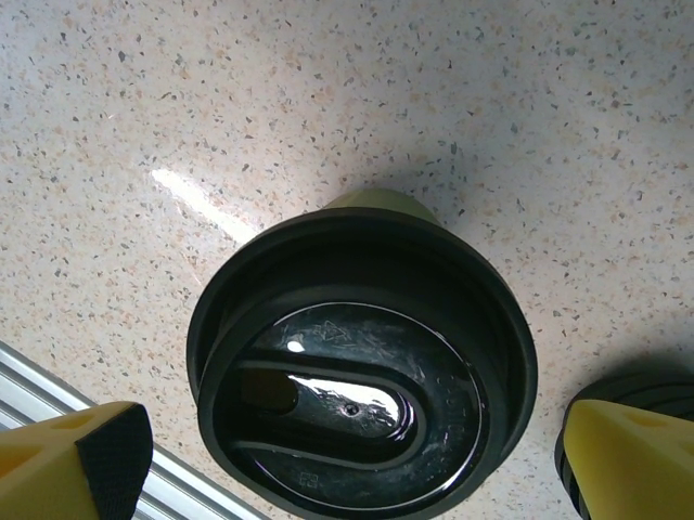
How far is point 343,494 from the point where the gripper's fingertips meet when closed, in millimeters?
27

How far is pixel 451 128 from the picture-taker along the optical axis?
18.6cm

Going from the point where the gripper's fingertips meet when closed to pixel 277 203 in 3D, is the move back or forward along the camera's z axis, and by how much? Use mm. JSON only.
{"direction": "forward", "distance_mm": 114}

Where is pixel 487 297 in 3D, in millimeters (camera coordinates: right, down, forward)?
(32, 8, 98)

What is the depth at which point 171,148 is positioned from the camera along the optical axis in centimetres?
20.4

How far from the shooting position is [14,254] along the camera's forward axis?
0.773ft

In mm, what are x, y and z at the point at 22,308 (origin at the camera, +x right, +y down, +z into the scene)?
(-193, 26, 248)

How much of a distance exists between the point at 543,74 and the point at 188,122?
158 mm

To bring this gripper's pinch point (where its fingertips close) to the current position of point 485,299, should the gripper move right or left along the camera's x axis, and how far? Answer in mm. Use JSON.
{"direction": "right", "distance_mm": 30}

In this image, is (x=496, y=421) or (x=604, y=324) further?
(x=604, y=324)

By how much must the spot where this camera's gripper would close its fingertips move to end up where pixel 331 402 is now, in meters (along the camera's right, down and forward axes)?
(-0.005, -0.002, 0.006)

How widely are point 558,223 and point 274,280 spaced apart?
154mm

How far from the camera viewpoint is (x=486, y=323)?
95mm

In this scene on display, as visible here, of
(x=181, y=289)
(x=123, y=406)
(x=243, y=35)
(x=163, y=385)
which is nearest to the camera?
(x=123, y=406)

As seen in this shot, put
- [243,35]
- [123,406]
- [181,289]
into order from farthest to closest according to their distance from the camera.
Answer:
1. [181,289]
2. [243,35]
3. [123,406]

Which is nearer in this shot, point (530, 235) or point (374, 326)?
point (374, 326)

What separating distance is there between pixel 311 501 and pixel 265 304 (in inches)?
2.20

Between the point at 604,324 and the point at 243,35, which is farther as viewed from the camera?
the point at 604,324

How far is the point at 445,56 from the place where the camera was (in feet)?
0.577

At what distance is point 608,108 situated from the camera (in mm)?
175

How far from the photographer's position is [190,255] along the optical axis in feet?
0.731

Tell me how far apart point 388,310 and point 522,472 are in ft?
0.717

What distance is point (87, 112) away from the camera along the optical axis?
202 millimetres

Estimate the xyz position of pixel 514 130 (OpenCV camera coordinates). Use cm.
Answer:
(7.2, -5.8, 18.3)

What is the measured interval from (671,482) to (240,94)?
19.5 centimetres

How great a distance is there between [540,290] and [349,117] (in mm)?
123

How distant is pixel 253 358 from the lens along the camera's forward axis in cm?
9.2
